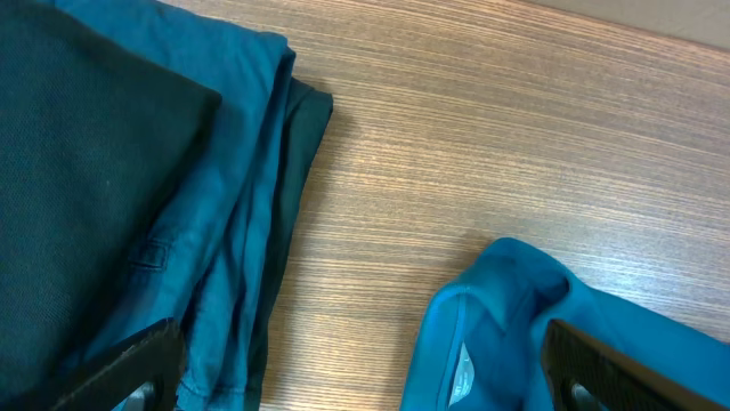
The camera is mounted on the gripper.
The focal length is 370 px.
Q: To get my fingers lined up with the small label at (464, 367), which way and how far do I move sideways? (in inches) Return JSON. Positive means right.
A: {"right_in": 2.8}
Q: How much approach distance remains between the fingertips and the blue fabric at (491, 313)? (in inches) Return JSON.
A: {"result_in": 4.9}
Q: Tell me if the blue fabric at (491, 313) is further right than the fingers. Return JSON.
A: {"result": true}
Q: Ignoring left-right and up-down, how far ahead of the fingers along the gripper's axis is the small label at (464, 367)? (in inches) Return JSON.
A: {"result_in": 4.5}
